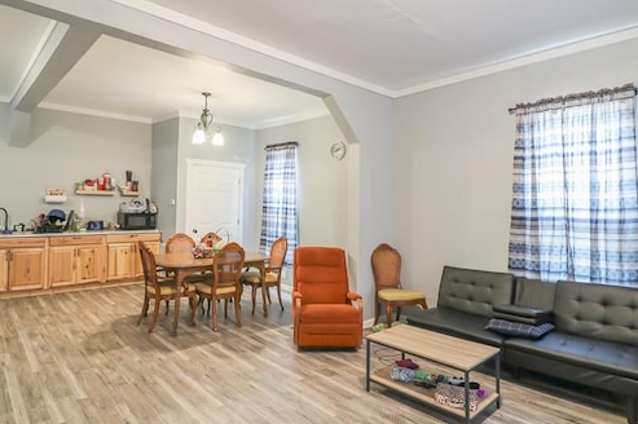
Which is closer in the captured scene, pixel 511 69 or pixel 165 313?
pixel 511 69

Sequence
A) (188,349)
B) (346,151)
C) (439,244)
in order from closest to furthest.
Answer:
(188,349), (439,244), (346,151)

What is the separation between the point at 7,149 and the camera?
567 cm

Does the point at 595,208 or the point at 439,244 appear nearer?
the point at 595,208

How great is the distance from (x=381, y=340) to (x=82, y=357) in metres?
2.68

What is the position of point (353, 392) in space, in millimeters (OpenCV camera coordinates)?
(260, 1390, 3053)

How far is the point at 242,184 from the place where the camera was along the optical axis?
7.18 metres

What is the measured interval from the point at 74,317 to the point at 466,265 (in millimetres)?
4641

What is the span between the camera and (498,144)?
4.16m

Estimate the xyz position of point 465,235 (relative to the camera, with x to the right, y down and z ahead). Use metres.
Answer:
(1.59, 0.26, 4.41)

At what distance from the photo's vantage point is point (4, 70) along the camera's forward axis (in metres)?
4.37

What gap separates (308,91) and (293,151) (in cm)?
235

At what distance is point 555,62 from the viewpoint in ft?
12.4

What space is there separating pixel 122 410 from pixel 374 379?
1.83m

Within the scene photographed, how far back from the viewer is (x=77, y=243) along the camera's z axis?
578 cm

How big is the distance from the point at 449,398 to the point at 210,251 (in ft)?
10.4

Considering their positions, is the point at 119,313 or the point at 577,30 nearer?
the point at 577,30

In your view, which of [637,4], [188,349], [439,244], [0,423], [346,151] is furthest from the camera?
[346,151]

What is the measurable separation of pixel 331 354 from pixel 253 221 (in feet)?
12.7

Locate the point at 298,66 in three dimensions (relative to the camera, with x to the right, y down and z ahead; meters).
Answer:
(-0.22, -1.45, 3.85)

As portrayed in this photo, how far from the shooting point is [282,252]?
532 centimetres

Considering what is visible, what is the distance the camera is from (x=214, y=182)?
6804 mm

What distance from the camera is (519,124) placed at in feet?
13.1
